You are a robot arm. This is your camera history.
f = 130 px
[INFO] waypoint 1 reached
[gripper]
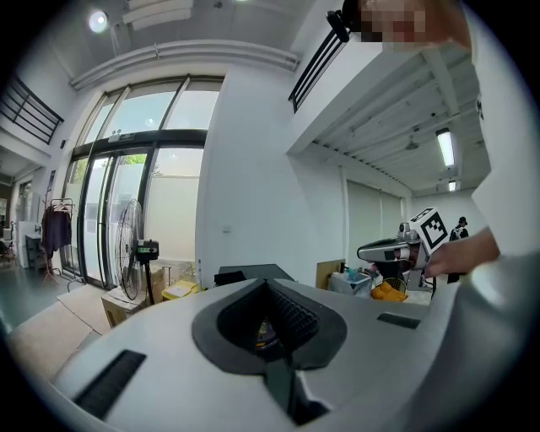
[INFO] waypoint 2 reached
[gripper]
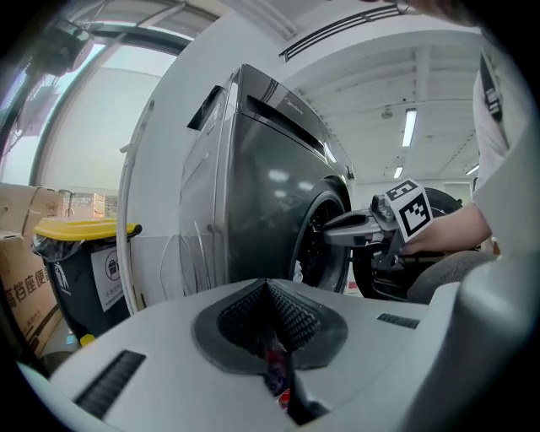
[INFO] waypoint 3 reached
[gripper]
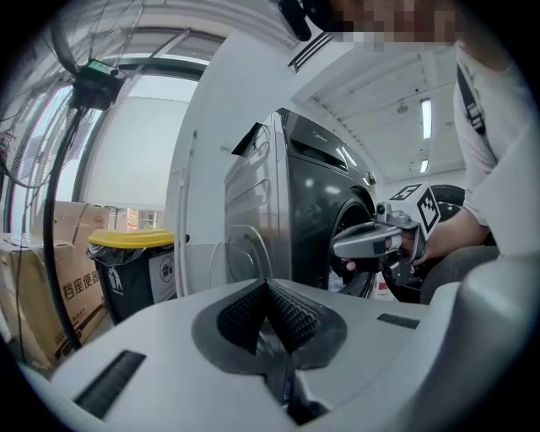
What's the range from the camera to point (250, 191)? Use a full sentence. Judging by eye, point (250, 191) is 0.34m from the camera.
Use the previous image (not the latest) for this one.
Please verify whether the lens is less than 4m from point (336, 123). Yes.
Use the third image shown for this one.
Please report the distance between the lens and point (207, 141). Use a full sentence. Judging by eye, point (207, 141) is 0.82m from the camera.
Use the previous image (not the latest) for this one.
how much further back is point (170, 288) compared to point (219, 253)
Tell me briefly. Depth-wise, point (170, 288) exceeds point (219, 253) by 0.31m.
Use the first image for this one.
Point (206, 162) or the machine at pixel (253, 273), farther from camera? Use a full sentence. Between point (206, 162) and the machine at pixel (253, 273), the object deeper in the scene is point (206, 162).
